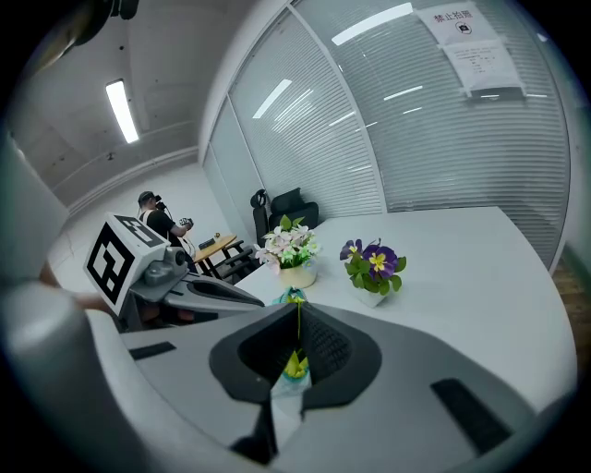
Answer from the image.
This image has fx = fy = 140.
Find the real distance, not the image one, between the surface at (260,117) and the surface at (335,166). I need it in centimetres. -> Around 83.0 cm, point to point.
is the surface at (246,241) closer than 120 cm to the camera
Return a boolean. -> False
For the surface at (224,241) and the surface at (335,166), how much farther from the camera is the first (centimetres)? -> 98.8 cm, approximately.
